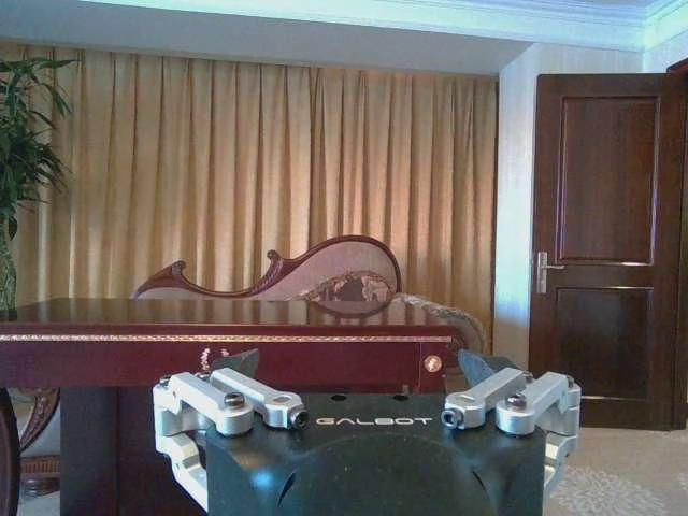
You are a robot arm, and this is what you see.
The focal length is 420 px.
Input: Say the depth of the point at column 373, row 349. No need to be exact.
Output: 1.0 m
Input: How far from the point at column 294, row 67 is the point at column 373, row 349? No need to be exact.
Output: 2.7 m
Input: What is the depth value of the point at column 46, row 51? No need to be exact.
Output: 2.9 m
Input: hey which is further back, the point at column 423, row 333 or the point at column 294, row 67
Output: The point at column 294, row 67
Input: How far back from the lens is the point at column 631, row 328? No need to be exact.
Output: 2.3 m
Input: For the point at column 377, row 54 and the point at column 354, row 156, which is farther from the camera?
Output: The point at column 354, row 156
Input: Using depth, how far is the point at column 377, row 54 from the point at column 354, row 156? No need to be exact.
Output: 0.7 m
